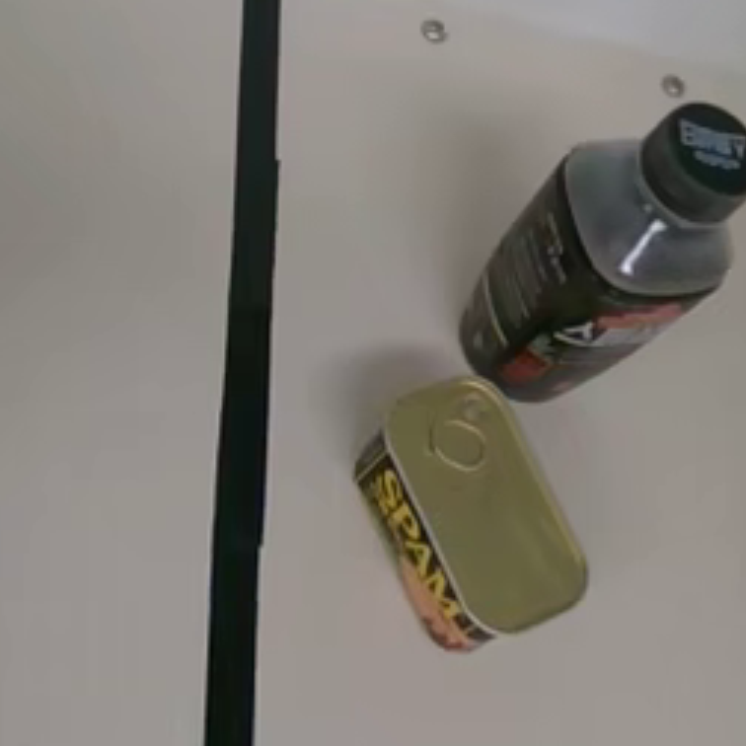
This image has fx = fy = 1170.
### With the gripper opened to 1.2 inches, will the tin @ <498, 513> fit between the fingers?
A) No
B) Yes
A) No

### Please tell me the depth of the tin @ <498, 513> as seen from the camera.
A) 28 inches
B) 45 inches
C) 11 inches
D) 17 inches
D) 17 inches

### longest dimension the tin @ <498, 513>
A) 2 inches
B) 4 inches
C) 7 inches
B) 4 inches

